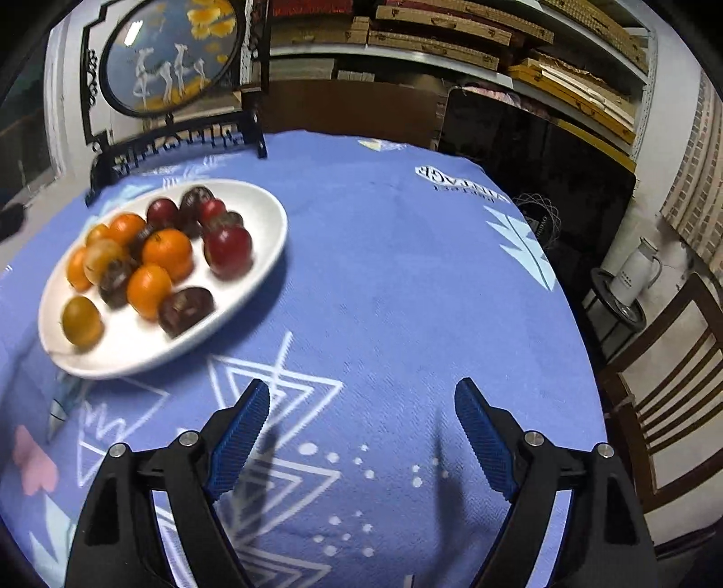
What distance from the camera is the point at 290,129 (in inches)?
39.74

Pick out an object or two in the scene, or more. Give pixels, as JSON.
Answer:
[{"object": "wooden chair", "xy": [669, 385]}, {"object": "white flask", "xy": [635, 272]}, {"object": "plate", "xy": [271, 235]}]

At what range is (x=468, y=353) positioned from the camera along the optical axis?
6.97 inches

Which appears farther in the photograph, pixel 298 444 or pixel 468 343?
pixel 468 343

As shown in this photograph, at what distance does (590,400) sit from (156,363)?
0.29 m

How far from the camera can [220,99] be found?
1.208 ft

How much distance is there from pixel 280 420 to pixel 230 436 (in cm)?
6.6

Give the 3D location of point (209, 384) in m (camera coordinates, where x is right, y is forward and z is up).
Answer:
(-0.092, 0.144, -0.045)

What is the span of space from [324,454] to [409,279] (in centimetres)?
14.8

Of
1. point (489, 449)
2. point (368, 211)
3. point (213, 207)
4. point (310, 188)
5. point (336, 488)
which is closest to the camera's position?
point (489, 449)

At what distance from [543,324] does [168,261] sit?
30.2cm

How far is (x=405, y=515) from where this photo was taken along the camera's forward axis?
107 mm

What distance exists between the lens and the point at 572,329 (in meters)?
0.19

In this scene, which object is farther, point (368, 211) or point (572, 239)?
point (572, 239)

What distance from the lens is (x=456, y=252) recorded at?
25.4 cm

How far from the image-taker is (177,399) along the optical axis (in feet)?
0.44

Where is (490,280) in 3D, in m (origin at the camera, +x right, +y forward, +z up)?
(0.113, 0.229, 0.024)

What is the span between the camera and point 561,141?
2.436 feet
